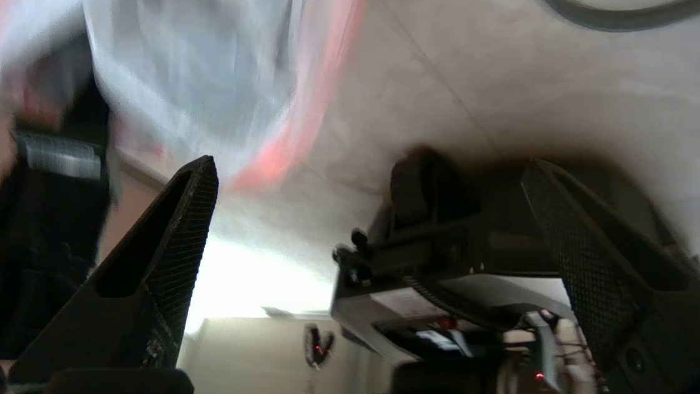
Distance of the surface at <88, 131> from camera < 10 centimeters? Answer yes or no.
No
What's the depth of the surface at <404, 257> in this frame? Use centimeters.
52.0 centimeters
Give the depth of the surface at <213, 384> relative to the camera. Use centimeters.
133.8 centimeters
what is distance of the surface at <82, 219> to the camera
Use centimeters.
25.8 centimeters
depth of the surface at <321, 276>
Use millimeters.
1123 millimeters
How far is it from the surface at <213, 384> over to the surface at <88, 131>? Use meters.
1.313 meters
